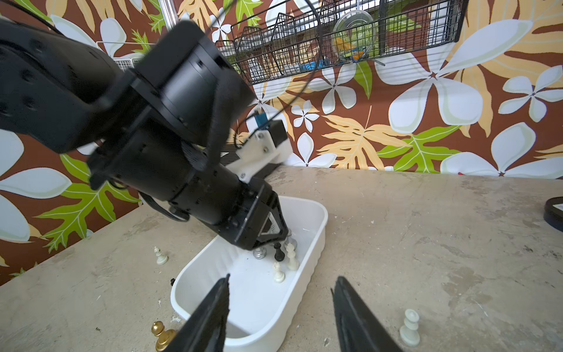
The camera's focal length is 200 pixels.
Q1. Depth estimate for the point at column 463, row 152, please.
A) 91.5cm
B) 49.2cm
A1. B

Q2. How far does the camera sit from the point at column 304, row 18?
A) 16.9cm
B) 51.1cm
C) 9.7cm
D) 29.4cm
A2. B

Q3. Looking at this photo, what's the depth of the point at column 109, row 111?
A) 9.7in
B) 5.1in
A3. B

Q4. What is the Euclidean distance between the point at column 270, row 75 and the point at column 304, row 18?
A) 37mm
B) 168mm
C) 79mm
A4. B

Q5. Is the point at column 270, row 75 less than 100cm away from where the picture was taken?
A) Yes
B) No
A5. A

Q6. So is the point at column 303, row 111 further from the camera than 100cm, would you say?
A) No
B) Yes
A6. A

